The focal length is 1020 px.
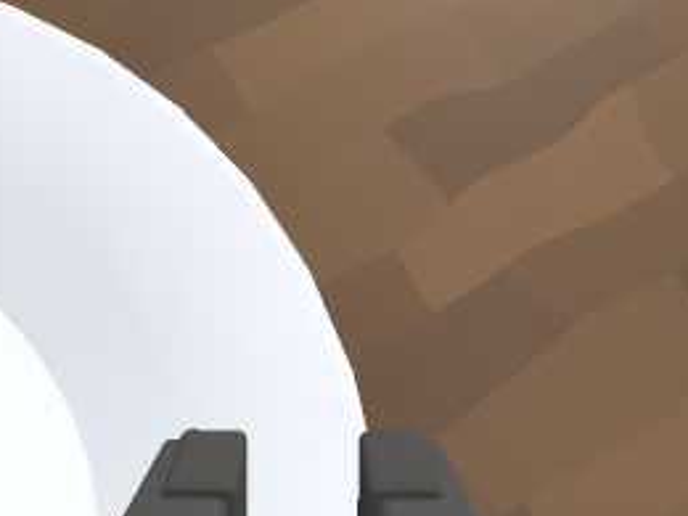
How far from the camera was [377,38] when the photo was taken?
0.801ft

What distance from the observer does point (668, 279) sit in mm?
229

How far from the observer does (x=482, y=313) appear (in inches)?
8.80

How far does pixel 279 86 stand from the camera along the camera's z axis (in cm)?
23.8
